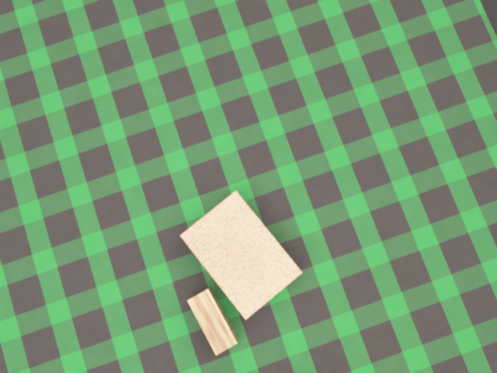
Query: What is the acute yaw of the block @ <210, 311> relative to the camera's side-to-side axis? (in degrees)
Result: 61
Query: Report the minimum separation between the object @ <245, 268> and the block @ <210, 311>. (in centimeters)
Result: 0.8
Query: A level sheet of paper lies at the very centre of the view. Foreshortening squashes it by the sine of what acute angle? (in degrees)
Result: 81
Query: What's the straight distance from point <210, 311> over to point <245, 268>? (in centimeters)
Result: 4.1
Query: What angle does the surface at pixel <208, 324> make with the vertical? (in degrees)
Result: 90
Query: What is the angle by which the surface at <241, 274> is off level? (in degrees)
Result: 0
